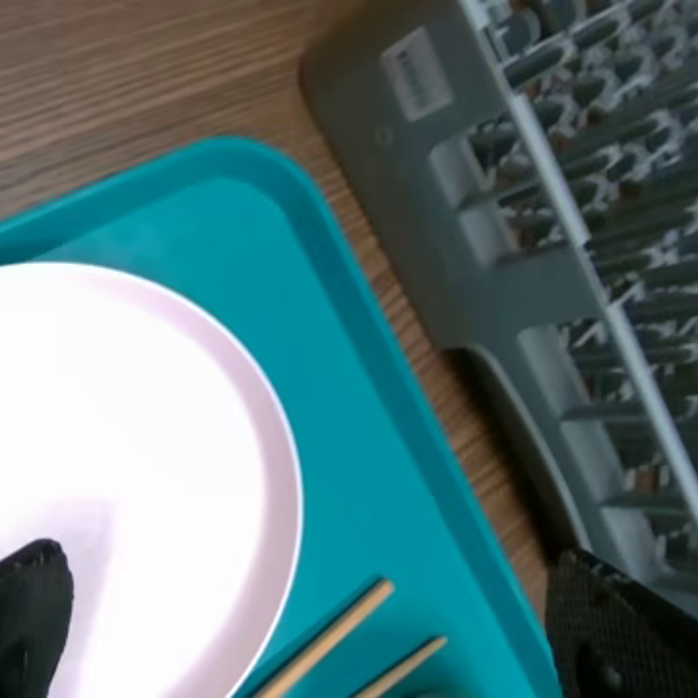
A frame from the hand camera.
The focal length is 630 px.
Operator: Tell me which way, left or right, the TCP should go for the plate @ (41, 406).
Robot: left
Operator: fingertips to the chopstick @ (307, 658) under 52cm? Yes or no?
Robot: yes
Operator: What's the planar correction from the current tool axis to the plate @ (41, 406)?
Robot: left 10.2cm, then down 5.1cm
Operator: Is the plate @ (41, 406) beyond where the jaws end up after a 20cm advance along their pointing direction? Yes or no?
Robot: no
